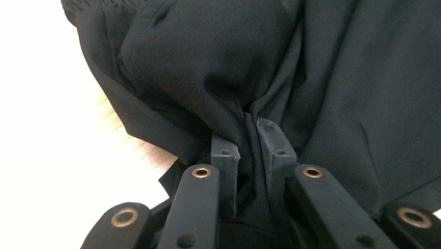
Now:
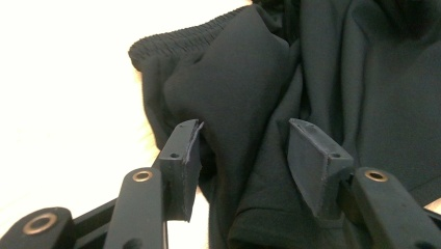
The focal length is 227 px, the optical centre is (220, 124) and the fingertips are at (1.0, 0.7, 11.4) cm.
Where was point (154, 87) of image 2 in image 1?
[99, 53]
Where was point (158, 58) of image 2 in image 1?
[103, 10]
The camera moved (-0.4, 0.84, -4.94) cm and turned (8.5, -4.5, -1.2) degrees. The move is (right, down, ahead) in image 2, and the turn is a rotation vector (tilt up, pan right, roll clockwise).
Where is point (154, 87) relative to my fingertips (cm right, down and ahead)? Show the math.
Match in image 1: (99, 53)
Lens distortion: small
Corrected for the turn = (99, 53) rotated by (-8.5, 4.5, 1.2) degrees = (126, 88)
Disparity in x = 126 − 154 = -28 px
Pixels from centre = 126 − 220 = -94 px
Depth = (focal length × move right − pixels from centre × move ahead) ÷ disparity = (227 × (-0.4) − (-94) × (-4.94)) ÷ (-28) = (-90.8 − 464.36) ÷ (-28) = -555.16 ÷ (-28) = 19.8 cm
Right of the camera = (x − centre x) × depth ÷ focal length = (154 − 220) × 19.8 ÷ 227 = -5.8 cm
Down from the camera = (y − centre y) × depth ÷ focal length = (87 − 124) × 19.8 ÷ 227 = -3.2 cm
Offset = (right, down, depth) − fingertips = (-5.8, -3.2, 19.8) − (1.0, 0.7, 11.4) = (-6.8, -3.9, 8.4) cm
Between the fingers? no
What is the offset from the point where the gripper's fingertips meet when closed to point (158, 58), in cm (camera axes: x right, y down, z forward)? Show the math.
Match in image 1: (103, 10)
Lens distortion: small
Corrected for the turn = (103, 10) rotated by (-8.5, 4.5, 1.2) degrees = (133, 51)
Disparity in x = 133 − 158 = -25 px
Pixels from centre = 133 − 220 = -87 px
Depth = (focal length × move right − pixels from centre × move ahead) ÷ disparity = (227 × (-0.4) − (-87) × (-4.94)) ÷ (-25) = (-90.8 − 429.78) ÷ (-25) = -520.58 ÷ (-25) = 20.8 cm
Right of the camera = (x − centre x) × depth ÷ focal length = (158 − 220) × 20.8 ÷ 227 = -5.7 cm
Down from the camera = (y − centre y) × depth ÷ focal length = (58 − 124) × 20.8 ÷ 227 = -6.0 cm
Offset = (right, down, depth) − fingertips = (-5.7, -6.0, 20.8) − (1.0, 0.7, 11.4) = (-6.7, -6.7, 9.4) cm
Between the fingers? no
